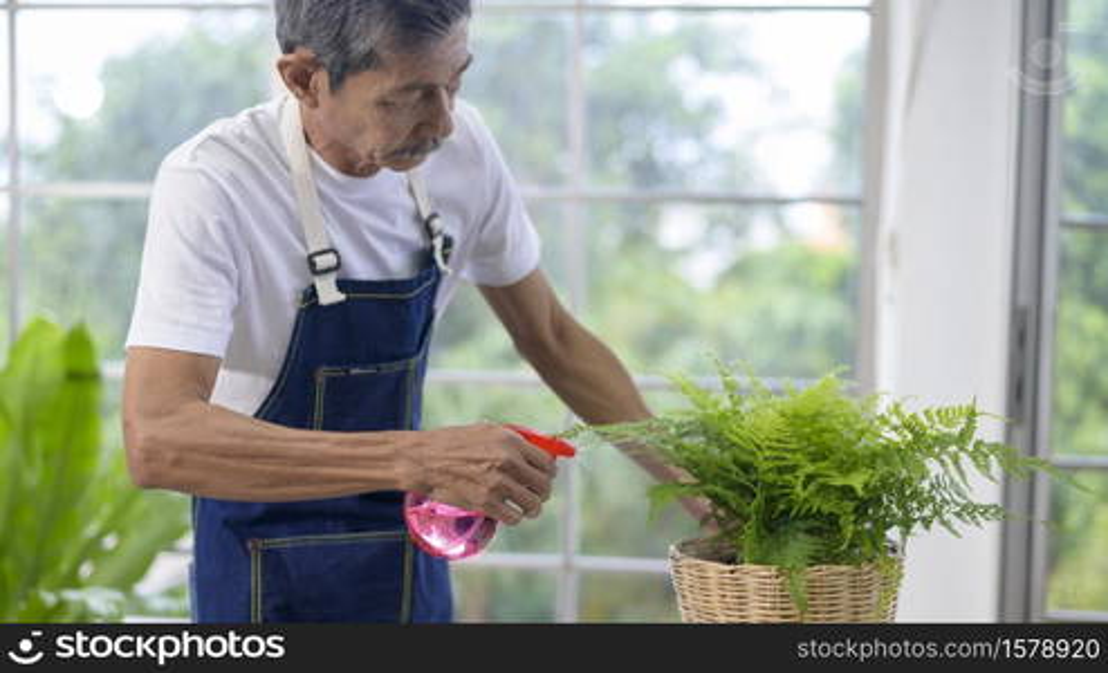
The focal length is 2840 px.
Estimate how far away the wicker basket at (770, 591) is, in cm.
228.0
